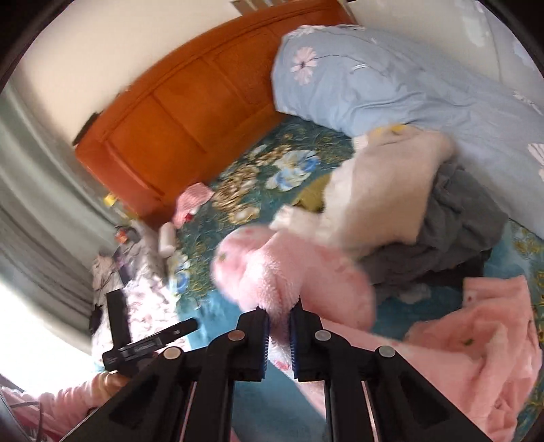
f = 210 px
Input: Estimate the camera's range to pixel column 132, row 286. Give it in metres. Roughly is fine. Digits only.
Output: 0.70
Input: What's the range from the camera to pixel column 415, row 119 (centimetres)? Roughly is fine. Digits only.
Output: 37
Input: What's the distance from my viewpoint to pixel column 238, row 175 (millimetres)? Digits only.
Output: 755
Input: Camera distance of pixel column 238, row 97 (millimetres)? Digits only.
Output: 745
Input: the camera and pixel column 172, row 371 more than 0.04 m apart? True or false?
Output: True.
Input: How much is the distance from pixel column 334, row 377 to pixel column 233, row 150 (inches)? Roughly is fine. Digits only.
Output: 37
